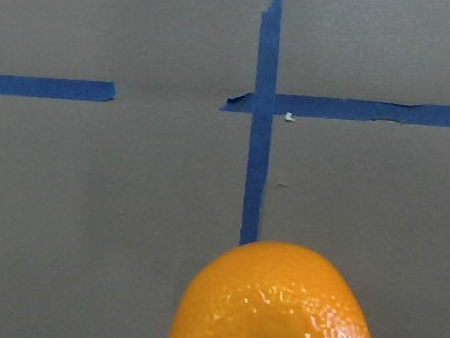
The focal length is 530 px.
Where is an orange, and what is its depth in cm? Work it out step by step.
Location: (269, 328)
Opposite edges: (173, 322), (365, 322)
Size in the image = 365 - 173 = 192 px
Real size ≈ 7.0 cm
Depth = focal length · real size / size in the image = 530 · 7.0 / 192 = 19.3 cm
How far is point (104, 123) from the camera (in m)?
0.250
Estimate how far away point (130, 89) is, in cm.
25.2
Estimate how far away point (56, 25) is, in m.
0.259
